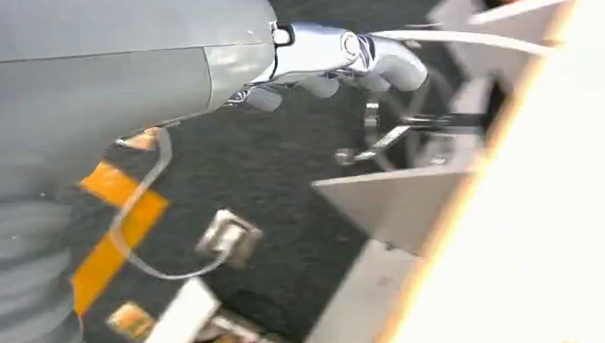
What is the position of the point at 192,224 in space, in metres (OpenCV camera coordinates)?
(-0.239, 0.115, 0.842)

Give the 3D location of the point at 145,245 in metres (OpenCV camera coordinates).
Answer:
(-0.326, 0.155, 0.810)

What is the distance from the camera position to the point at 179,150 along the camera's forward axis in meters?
0.81

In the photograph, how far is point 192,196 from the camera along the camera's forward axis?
0.83 metres

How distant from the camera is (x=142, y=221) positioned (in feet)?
2.64

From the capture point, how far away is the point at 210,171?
33.09 inches

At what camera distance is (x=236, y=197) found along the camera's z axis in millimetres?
872

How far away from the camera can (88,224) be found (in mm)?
778

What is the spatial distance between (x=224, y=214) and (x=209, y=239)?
6.4cm

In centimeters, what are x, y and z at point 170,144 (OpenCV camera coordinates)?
(-26.8, -5.5, 80.0)

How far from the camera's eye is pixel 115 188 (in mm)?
782

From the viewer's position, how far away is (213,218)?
858 mm

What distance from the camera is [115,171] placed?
77.8cm
